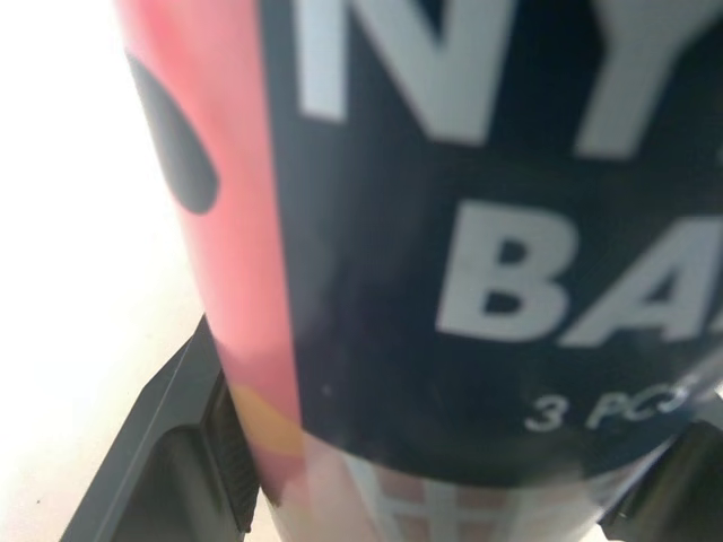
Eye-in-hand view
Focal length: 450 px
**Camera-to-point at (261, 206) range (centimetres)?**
5.3 cm

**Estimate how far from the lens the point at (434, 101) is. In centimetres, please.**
4.3 cm

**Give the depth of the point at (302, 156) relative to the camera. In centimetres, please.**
4.8 cm

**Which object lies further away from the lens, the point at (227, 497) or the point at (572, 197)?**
the point at (227, 497)

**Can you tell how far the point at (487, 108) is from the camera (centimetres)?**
4.2 cm

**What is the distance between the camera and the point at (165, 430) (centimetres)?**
6.0 cm

